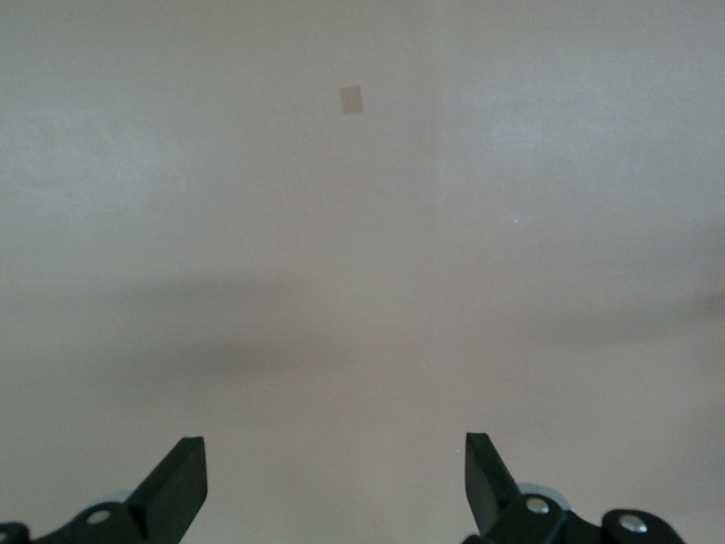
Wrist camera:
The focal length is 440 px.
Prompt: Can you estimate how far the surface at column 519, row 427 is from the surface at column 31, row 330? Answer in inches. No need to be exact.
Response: That's roughly 26 inches.

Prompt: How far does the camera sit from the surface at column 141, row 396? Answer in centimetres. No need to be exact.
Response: About 58 centimetres from the camera.

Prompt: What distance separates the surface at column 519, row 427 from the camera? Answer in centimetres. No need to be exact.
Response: Its depth is about 59 centimetres.

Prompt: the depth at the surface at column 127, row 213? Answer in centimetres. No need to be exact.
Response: The depth is 54 centimetres.

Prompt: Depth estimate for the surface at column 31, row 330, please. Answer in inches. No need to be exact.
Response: Roughly 22 inches.

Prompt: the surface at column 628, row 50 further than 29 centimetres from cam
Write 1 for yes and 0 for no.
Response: 1

